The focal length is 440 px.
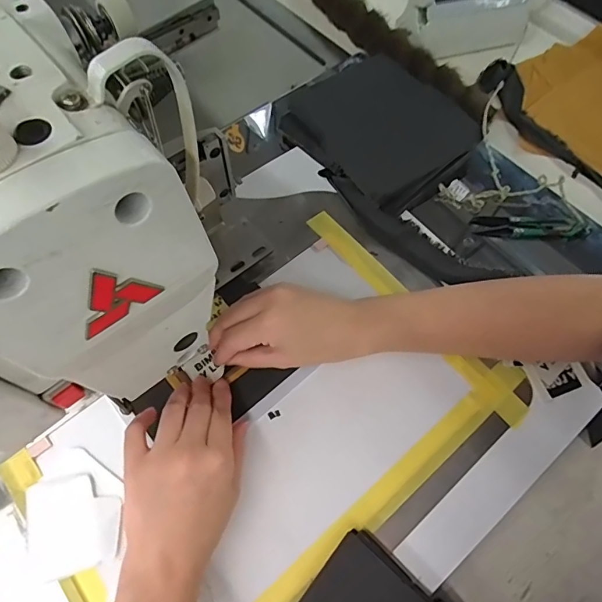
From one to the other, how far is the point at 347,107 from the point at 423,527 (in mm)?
413

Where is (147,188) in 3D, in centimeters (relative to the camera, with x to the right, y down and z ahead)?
(-5.7, -4.2, 16.3)

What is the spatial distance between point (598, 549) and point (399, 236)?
1.023 feet

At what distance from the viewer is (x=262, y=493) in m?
0.350

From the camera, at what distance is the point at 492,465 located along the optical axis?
1.178ft

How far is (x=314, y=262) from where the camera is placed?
1.425 feet

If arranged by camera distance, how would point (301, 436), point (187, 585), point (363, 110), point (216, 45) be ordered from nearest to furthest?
1. point (187, 585)
2. point (301, 436)
3. point (363, 110)
4. point (216, 45)

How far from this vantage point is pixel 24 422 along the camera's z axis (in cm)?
22.1

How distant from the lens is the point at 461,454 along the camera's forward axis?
1.173 ft

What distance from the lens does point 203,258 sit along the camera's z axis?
212 millimetres

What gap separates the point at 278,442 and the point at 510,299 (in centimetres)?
21.5

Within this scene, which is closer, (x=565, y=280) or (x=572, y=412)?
(x=565, y=280)

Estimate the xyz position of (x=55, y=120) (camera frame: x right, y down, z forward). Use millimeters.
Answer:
(-87, -64, 157)

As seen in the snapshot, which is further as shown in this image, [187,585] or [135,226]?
[187,585]

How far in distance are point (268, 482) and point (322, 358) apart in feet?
0.358

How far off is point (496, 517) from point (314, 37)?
0.599 meters

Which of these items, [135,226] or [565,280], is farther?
[565,280]

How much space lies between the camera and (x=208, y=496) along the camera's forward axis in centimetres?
28.9

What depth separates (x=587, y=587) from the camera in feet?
1.113

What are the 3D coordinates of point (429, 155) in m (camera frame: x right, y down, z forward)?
(0.139, -0.156, 0.474)

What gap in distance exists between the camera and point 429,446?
0.360 meters

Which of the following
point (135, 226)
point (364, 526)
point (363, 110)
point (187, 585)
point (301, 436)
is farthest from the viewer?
point (363, 110)

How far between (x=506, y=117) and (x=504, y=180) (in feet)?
0.310
